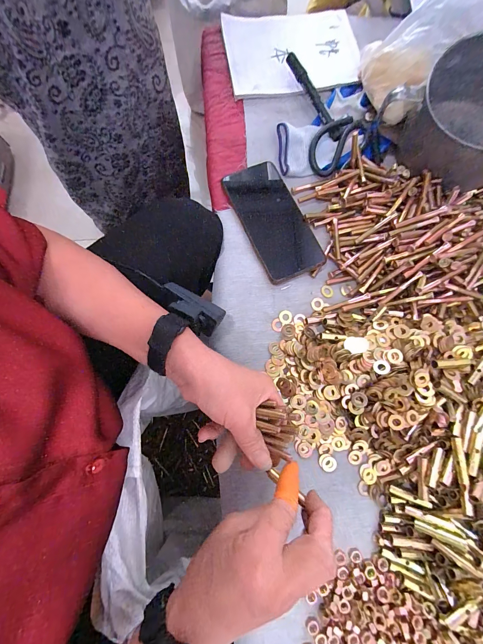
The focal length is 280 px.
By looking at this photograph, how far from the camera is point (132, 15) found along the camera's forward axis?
13.29 inches

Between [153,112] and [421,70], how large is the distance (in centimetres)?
37.6

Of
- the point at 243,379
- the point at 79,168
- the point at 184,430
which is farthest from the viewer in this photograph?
the point at 184,430

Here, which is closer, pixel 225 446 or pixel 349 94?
pixel 225 446

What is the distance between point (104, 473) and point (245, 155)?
42.0 cm

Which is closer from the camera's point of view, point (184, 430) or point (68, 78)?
point (68, 78)

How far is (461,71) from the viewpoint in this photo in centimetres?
33.5

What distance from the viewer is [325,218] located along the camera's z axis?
375mm

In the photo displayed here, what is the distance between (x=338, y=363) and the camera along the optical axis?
0.334 metres

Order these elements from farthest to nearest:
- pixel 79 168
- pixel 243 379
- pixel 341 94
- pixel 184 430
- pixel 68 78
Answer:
pixel 184 430 → pixel 79 168 → pixel 341 94 → pixel 68 78 → pixel 243 379

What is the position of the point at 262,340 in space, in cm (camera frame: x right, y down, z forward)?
(2.5, 2.3, 34.7)

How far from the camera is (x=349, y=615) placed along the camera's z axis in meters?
0.282

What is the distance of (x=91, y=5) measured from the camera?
0.966ft

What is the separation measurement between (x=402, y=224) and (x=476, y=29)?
212mm

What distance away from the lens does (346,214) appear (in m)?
0.371

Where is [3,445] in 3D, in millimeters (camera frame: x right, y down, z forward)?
(-158, 82, 188)

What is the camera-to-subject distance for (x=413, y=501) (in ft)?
1.006

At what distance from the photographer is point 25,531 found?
0.648 feet

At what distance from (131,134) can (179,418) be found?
541 mm

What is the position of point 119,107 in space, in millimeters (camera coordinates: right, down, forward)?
(-174, -305, 402)

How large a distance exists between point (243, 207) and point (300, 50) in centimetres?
27.0

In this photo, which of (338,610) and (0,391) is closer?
(0,391)

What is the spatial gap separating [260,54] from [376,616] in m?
0.712
